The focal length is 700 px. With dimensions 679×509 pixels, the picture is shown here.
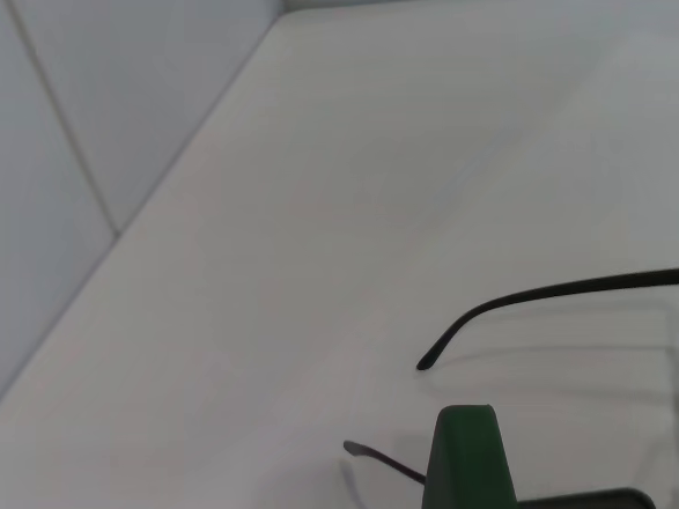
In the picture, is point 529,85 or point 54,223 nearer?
point 54,223

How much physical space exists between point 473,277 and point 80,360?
231mm

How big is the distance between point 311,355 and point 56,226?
0.181 metres

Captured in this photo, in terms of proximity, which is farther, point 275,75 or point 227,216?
point 275,75

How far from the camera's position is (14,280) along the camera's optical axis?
39.7 centimetres

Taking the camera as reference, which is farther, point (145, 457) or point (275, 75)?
point (275, 75)

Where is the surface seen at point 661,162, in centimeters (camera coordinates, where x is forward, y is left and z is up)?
(45.3, -20.2, 5.8)

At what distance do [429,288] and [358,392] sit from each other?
0.081m

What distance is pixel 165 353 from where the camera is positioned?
398 mm

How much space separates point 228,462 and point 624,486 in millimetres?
174

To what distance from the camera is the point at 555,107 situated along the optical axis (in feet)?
1.720

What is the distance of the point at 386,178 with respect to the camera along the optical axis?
0.492 m

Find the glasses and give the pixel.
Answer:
(539, 293)

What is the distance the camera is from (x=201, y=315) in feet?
1.369

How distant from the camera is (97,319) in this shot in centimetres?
42.9

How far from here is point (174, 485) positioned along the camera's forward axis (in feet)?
1.083

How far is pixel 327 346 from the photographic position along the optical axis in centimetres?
38.1

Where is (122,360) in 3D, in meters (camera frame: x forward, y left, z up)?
(0.400, 0.124, -0.060)
